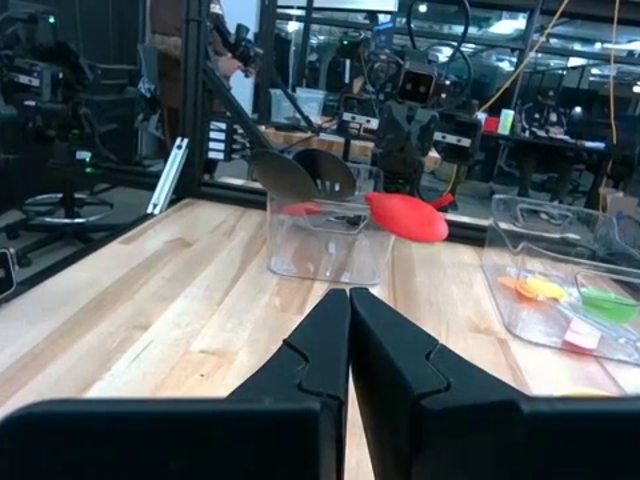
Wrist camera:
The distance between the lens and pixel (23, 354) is 0.346 meters.
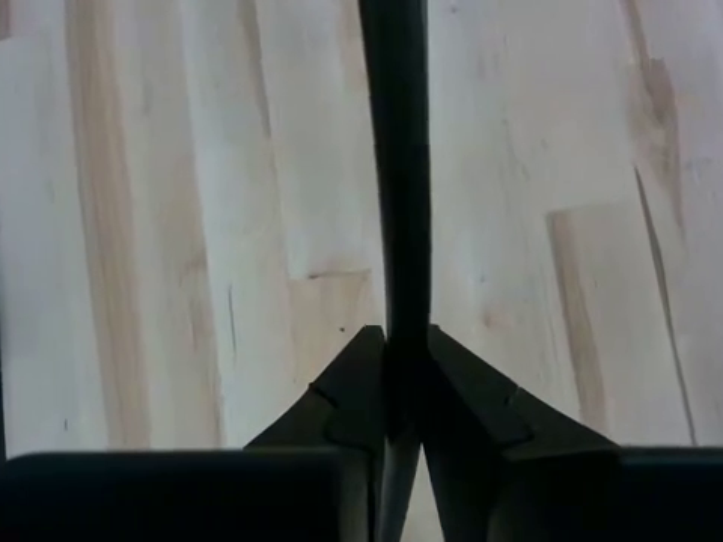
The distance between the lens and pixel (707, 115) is 0.223 meters.
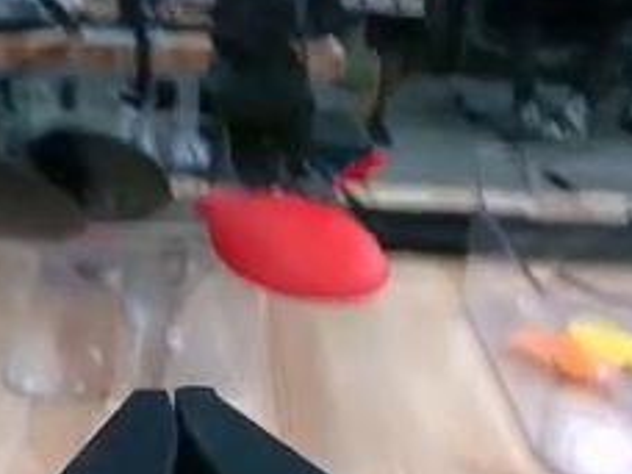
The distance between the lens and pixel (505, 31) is 4.115 meters.
